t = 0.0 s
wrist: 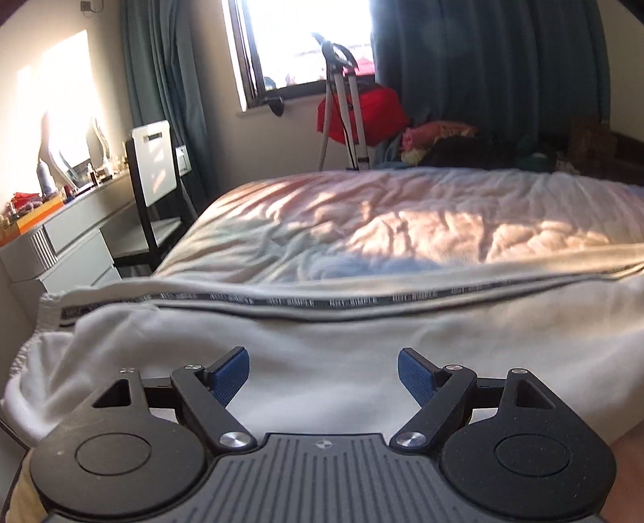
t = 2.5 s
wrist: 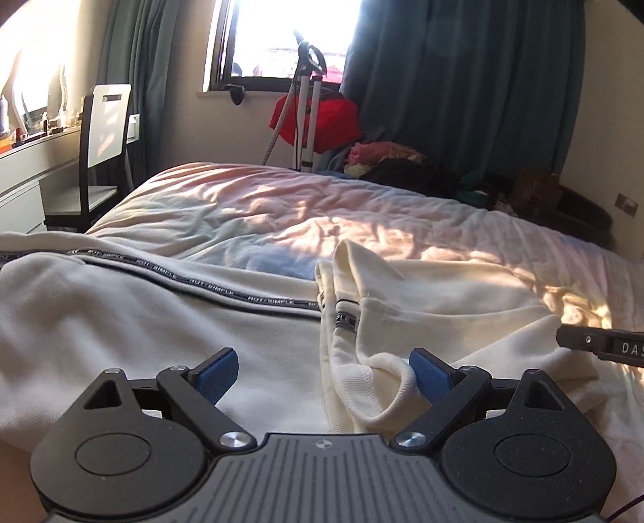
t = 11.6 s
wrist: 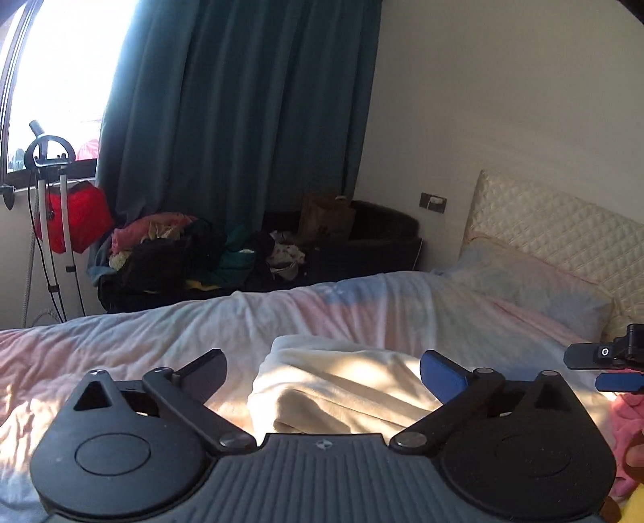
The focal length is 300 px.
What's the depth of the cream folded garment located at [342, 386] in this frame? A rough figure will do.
~41 cm.
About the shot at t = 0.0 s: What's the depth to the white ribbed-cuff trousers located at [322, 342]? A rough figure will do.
~23 cm.
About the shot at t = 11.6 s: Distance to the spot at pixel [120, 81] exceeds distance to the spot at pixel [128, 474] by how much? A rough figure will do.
~89 cm.
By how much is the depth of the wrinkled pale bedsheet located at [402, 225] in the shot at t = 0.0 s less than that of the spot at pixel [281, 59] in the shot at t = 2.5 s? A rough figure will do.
99 cm.
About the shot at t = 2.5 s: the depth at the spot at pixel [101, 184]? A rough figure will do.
~134 cm.
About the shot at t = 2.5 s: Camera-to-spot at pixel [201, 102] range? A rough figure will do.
~143 cm.
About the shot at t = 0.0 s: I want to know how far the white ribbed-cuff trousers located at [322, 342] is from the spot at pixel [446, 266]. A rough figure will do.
~19 cm.
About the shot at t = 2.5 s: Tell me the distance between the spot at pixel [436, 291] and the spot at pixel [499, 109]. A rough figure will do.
~166 cm.
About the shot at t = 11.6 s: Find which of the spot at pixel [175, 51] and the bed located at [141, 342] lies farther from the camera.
The spot at pixel [175, 51].
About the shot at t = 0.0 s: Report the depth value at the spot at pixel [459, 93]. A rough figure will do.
~122 cm.
